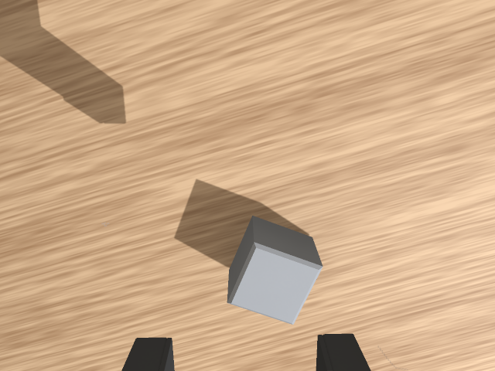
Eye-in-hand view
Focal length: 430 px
### What lateral and vertical jog brings the TCP onto the line toward the spot at x=25, y=226?
(A) right 105 mm; up 2 mm
(B) left 105 mm; up 2 mm
(B) left 105 mm; up 2 mm

### How far is the cube near x=273, y=270 beyond where the jaws currently end, along the gripper axis?
(A) 19 mm
(B) 34 mm
(C) 60 mm
(D) 11 mm
(C) 60 mm

### In the wrist view, how should the gripper be shifted to sit in line with the spot at x=261, y=110?
(A) right 8 mm; down 57 mm
(B) right 8 mm; up 57 mm
(B) right 8 mm; up 57 mm

### Must the end effector translate rightward to align with the cube near x=273, y=270?
(A) No
(B) Yes
(B) Yes

### vertical distance from gripper axis to the spot at x=458, y=364 (tool frame)?
(A) up 83 mm
(B) down 83 mm
(B) down 83 mm

### Is the spot at x=458, y=364 found on the right side of the jaws from the camera's view?
(A) Yes
(B) No
(A) Yes

### How far forward along the gripper's axis does the spot at x=261, y=110 sit relative to the gripper's fingertips?
(A) 306 mm
(B) 90 mm
(C) 564 mm
(D) 166 mm
(B) 90 mm

### Does the TCP fall short of the spot at x=25, y=226 after 54 mm along its heading?
(A) Yes
(B) No
(A) Yes

